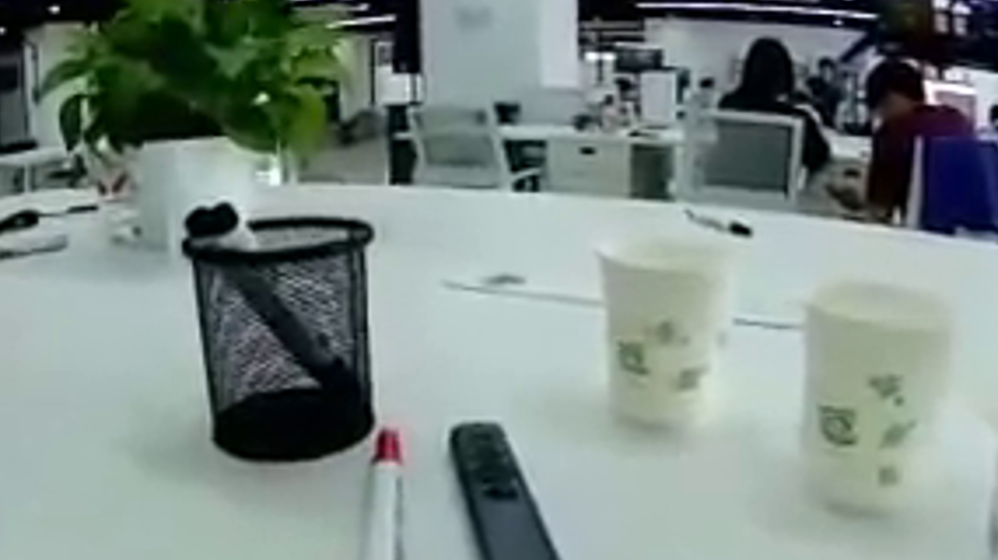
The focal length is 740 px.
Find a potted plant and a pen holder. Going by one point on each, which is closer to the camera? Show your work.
Potted plant: pixel (187, 89), depth ~ 72.0 cm
Pen holder: pixel (281, 292), depth ~ 30.6 cm
Comparison: 30.6 < 72.0
Answer: pen holder
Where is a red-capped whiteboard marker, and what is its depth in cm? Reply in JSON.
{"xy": [383, 519], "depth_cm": 26.2}
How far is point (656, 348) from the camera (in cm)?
32.6
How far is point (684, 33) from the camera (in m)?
5.210
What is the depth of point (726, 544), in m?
0.248
